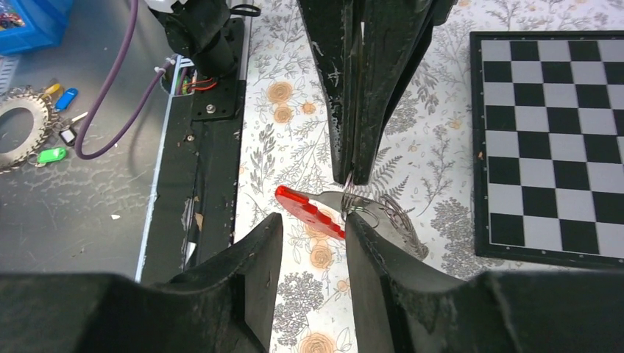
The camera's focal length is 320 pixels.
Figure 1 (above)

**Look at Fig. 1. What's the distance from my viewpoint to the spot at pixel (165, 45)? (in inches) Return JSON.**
{"result_in": 22.0}

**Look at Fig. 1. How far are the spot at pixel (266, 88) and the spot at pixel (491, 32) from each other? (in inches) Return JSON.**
{"result_in": 13.1}

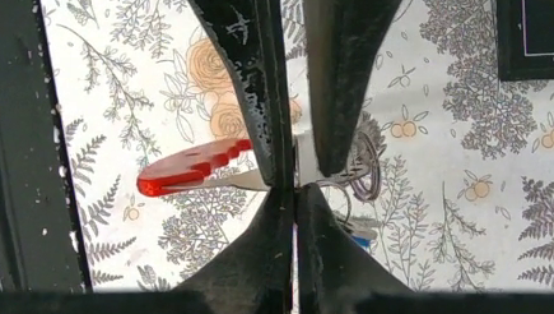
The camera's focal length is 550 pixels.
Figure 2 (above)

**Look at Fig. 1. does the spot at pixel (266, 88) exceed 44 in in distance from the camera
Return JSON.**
{"result": false}

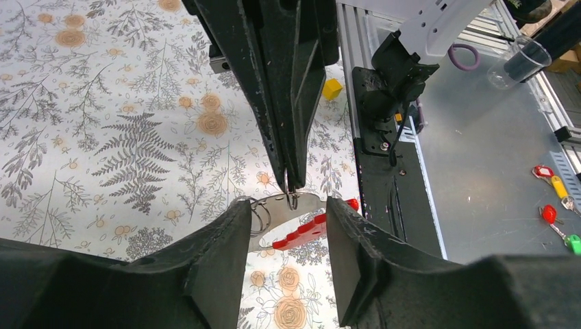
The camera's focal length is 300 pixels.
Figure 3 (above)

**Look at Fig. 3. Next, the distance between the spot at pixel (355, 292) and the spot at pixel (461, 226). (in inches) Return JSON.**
{"result_in": 19.0}

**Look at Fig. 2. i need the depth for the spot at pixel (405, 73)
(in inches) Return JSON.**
{"result_in": 14.0}

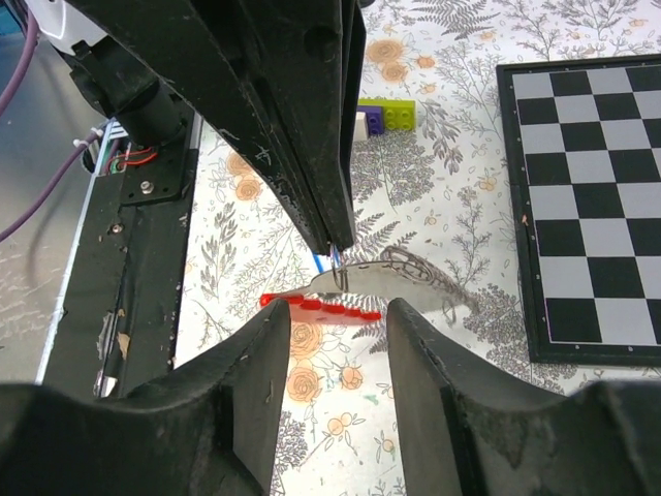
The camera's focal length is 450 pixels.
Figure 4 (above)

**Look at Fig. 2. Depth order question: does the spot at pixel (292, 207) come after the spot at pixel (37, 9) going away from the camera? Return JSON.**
{"result": false}

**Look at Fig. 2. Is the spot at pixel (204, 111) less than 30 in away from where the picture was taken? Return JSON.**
{"result": true}

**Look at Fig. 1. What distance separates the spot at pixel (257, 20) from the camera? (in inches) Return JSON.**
{"result_in": 21.6}

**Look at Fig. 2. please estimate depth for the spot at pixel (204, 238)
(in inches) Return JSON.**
{"result_in": 14.8}

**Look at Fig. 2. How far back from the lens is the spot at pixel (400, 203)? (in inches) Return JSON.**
{"result_in": 14.2}

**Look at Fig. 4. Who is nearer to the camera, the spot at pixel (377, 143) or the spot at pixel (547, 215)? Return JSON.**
{"result": "spot at pixel (547, 215)"}

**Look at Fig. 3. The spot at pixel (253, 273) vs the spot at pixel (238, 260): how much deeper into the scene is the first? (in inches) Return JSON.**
{"result_in": 10.0}

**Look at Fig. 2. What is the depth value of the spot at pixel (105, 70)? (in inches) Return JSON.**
{"result_in": 14.8}

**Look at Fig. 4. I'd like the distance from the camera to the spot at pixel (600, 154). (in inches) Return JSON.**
{"result_in": 15.4}

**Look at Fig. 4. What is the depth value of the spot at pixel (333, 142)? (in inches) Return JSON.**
{"result_in": 4.8}

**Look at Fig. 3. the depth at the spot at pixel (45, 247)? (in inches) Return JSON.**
{"result_in": 12.0}

